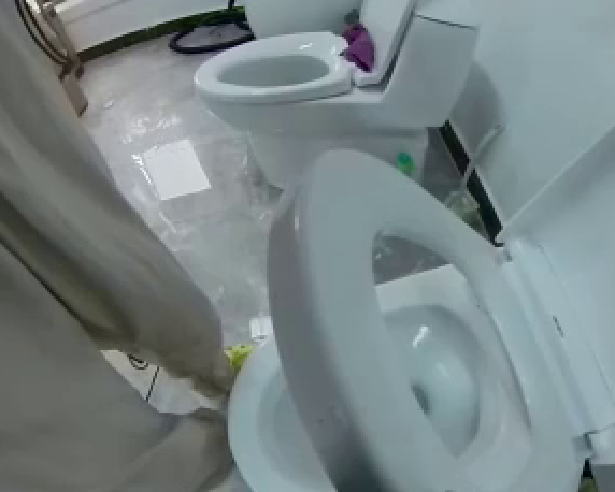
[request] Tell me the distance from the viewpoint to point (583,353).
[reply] 32.5 cm
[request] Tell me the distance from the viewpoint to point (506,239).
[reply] 46.1 cm
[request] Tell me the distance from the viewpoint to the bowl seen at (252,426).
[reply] 41.0 cm
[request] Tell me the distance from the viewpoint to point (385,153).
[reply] 101.8 cm
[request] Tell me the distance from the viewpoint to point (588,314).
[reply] 33.9 cm
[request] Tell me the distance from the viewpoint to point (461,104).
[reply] 112.9 cm
